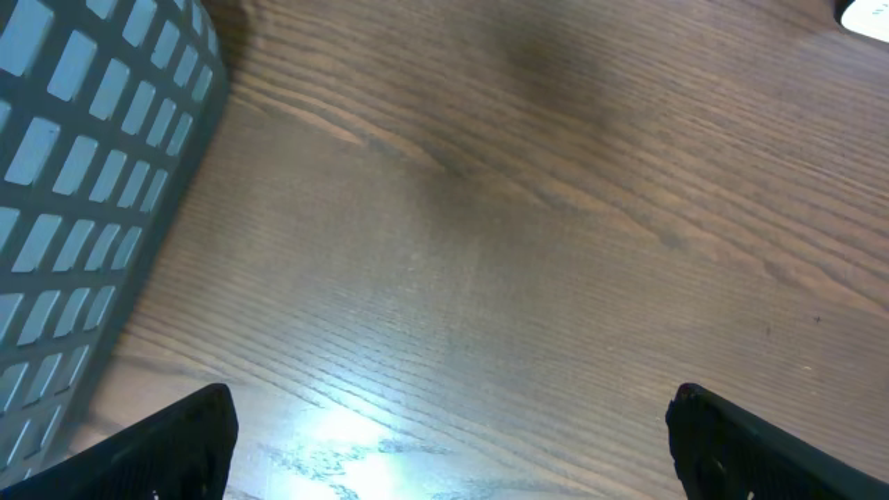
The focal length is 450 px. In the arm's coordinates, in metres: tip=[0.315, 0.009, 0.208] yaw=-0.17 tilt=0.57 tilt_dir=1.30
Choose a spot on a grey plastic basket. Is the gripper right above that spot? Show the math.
Grey plastic basket: pixel (115, 85)
Spot straight below the gripper: (426, 333)
Error right in the picture ≈ -0.142 m
Error up in the picture ≈ 0.117 m
Picture right, in the arm's axes = (cos(yaw), sin(yaw)) = (cos(-0.17), sin(-0.17)) = (0.986, -0.169)
Picture up, in the arm's axes = (-sin(yaw), cos(yaw)) = (0.169, 0.986)
Move = error right * picture right + error up * picture up = -0.142 * (0.986, -0.169) + 0.117 * (0.169, 0.986) = (-0.120, 0.139) m
Goal = tip + move = (0.315, 0.009) + (-0.120, 0.139) = (0.195, 0.148) m
Distance to move = sqrt((-0.120)^2 + 0.139^2) = 0.184 m
Lined up (within 0.02 m)? 0.184 >= 0.02, so no
